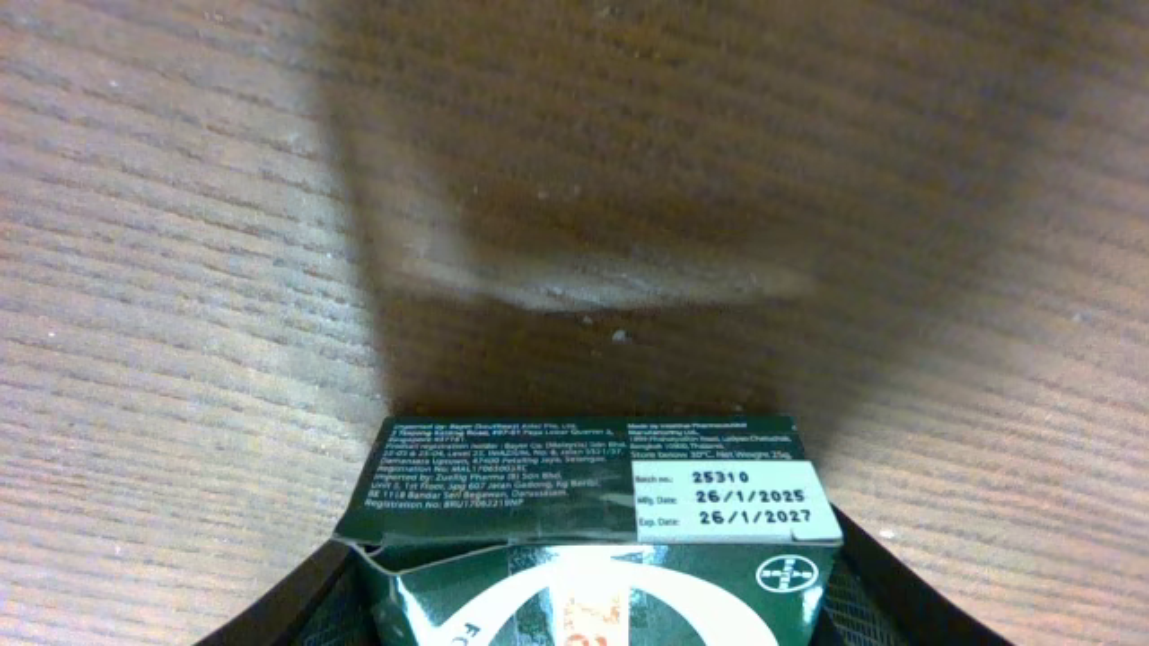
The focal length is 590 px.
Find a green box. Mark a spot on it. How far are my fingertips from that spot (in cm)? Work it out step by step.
Where the fingertips would meet: at (572, 529), depth ≈ 9.5 cm
Green box: at (564, 530), depth ≈ 7.0 cm
Forward = object depth − fingertip depth = 7.0 − 9.5 = -2.5 cm
Right of the fingertips ≈ -0.1 cm
Down from the fingertips ≈ -0.9 cm
Total distance = √(forward² + right² + down²) = √((-2.5)² + (-0.1)² + (-0.9)²) = 2.7 cm
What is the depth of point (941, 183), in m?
0.074
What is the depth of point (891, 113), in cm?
7.0
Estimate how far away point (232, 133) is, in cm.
7.1
